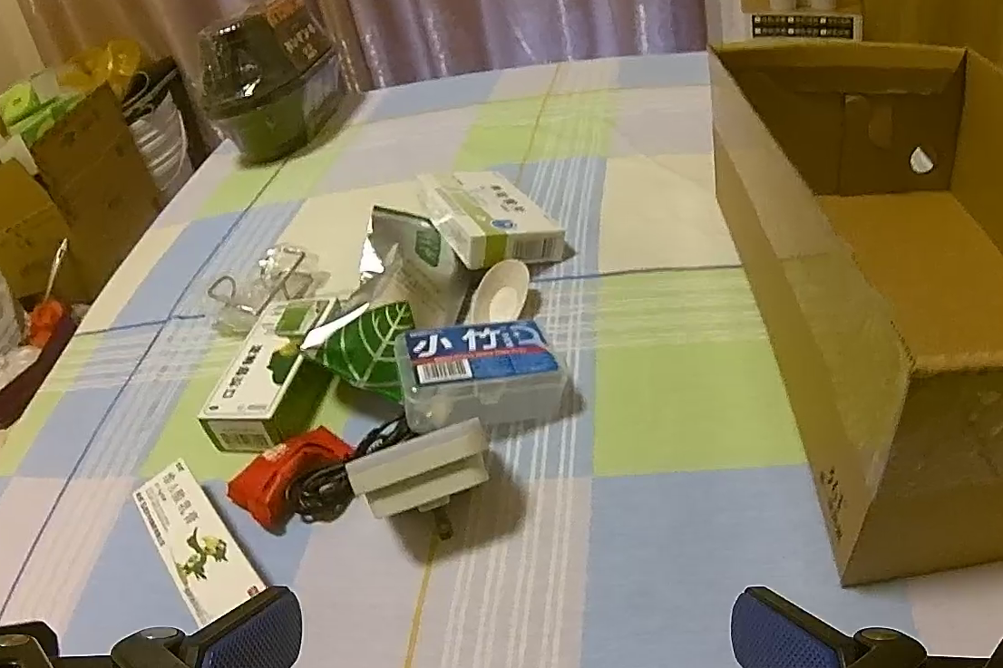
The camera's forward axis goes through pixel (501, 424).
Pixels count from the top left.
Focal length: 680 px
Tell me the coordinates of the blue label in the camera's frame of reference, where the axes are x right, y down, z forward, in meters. (-0.013, -0.031, 0.343)
